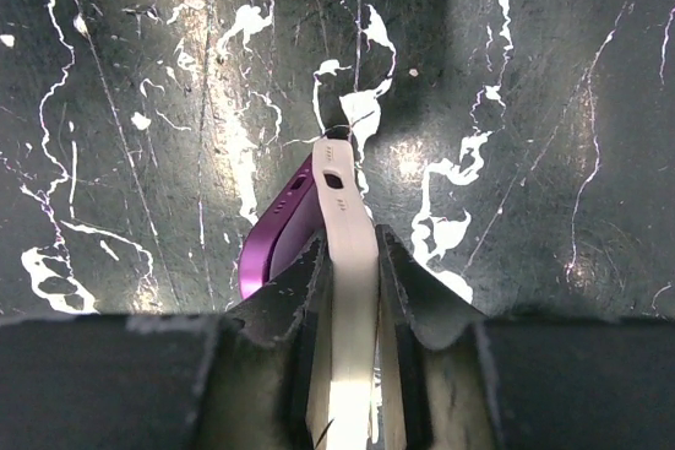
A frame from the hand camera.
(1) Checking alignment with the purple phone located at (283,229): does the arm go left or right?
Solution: left
